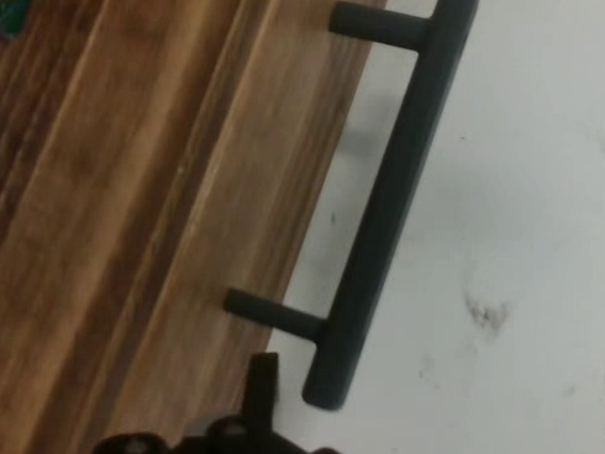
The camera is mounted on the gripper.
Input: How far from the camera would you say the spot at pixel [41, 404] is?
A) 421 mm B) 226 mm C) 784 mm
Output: B) 226 mm
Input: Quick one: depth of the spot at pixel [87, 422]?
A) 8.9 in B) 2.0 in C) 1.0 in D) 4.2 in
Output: A) 8.9 in
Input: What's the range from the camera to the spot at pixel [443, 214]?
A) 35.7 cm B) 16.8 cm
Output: A) 35.7 cm
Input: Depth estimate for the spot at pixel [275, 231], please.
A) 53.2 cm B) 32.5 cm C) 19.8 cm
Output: B) 32.5 cm
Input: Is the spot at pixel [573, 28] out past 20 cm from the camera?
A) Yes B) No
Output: A) Yes
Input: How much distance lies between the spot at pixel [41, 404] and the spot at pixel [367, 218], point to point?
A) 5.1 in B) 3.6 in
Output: A) 5.1 in
